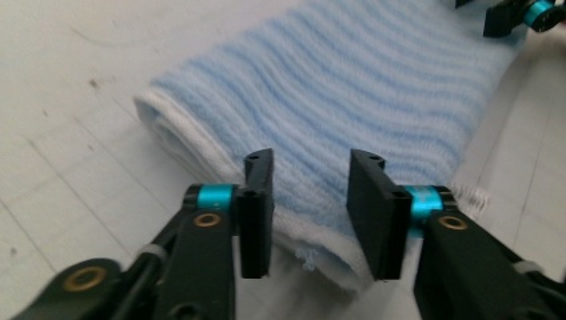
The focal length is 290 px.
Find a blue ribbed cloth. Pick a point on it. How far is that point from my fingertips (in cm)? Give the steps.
Where the fingertips would meet: pixel (309, 176), depth ≈ 11.2 cm
Blue ribbed cloth: pixel (369, 75), depth ≈ 17.4 cm
Forward = object depth - fingertip depth = 17.4 - 11.2 = 6.2 cm
Right of the fingertips ≈ 4.2 cm
Down from the fingertips ≈ -5.7 cm
Distance = sqrt(forward^2 + right^2 + down^2) = sqrt(6.2^2 + 4.2^2 + (-5.7)^2) = 9.4 cm
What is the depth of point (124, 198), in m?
0.117
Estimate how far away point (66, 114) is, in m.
0.136
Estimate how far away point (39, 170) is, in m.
0.118
